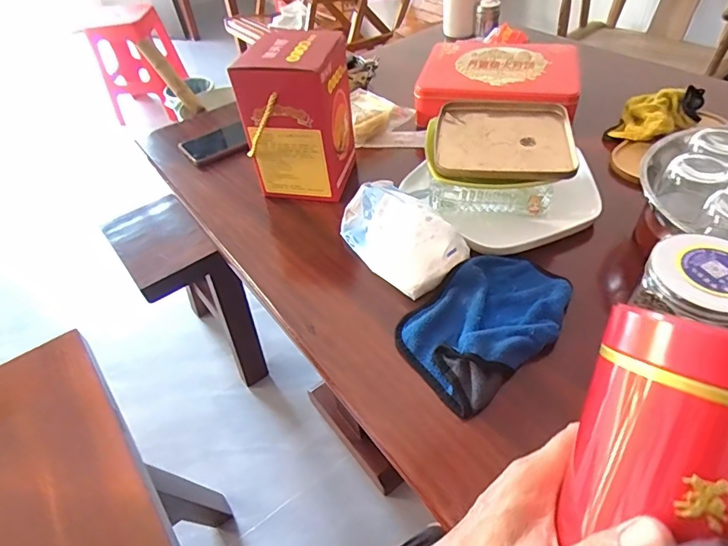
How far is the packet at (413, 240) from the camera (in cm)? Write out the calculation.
Endpoints: (352, 198), (444, 277)
True span: about 13.0 cm
Span in pixels = sqrt((444 - 352)^2 + (277 - 198)^2) = 121 px
Focal length: about 460 px
Depth = focal length * true span / span in pixels = 460 * 13.0 / 121 = 49.4 cm
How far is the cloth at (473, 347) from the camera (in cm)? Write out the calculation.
Endpoints: (437, 395), (566, 279)
True span: about 16.5 cm
Span in pixels = sqrt((566 - 437)^2 + (395 - 279)^2) = 173 px
Depth = focal length * true span / span in pixels = 460 * 16.5 / 173 = 43.9 cm
